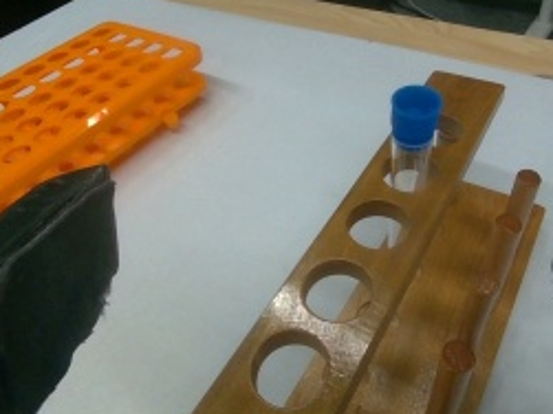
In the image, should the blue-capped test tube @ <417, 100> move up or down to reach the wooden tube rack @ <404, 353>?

Down.

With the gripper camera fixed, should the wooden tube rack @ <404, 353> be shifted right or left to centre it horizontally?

Left.

